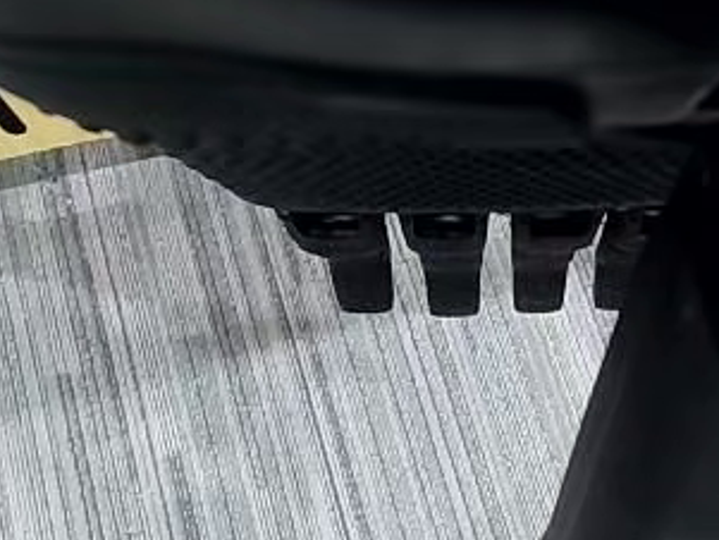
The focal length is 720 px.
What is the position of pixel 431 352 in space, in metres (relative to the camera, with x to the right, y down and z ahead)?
(0.065, 0.074, 0.661)

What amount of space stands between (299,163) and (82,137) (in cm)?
64.1

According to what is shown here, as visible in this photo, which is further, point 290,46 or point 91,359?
point 91,359

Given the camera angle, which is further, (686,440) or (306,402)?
(306,402)

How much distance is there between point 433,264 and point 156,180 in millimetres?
653

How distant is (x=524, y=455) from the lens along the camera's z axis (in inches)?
24.11

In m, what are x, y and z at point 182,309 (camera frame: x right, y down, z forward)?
(-0.154, 0.039, 0.701)

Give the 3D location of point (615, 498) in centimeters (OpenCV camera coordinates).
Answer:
(2.2, 1.9, 5.7)

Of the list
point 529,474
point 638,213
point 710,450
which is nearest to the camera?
point 710,450

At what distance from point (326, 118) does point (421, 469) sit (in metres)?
0.59

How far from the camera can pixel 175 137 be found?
70mm

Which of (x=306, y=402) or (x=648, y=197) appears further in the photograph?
(x=306, y=402)

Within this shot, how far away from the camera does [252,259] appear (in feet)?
2.35

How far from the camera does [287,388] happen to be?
0.66 metres

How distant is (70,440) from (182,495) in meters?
0.11

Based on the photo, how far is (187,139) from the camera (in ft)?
0.23

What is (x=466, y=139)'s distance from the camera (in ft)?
0.21

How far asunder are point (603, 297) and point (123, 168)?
2.268 feet

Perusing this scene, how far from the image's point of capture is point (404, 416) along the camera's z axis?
0.64 m

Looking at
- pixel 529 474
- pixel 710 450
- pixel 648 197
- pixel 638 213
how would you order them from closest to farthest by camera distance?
pixel 710 450, pixel 648 197, pixel 638 213, pixel 529 474

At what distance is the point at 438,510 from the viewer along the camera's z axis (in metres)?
0.60

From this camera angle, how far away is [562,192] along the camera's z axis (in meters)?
0.07

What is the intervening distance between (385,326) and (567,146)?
0.61m
